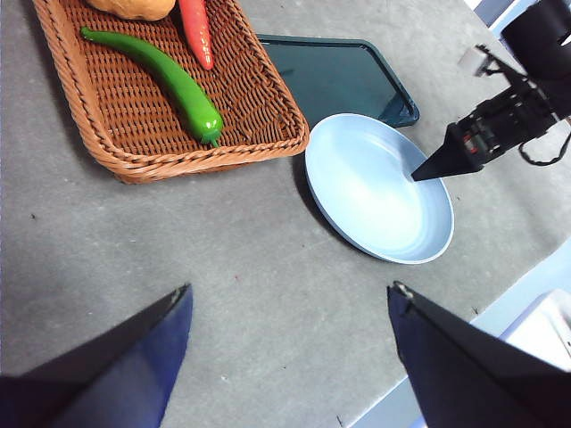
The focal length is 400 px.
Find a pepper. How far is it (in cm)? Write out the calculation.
Position in the image: (159, 75)
Endpoints: (110, 31), (220, 131)
Span in pixels = √((220 − 110)² + (131 − 31)²) = 149 px
Physical span ≈ 14.2 cm
Distance = focal length × physical span / span in pixels = 400 × 14.2 / 149 = 38.1 cm
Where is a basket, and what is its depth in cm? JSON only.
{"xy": [268, 107], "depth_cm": 40.2}
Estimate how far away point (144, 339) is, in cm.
9.5
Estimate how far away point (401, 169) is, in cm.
52.0
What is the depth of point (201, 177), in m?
0.379
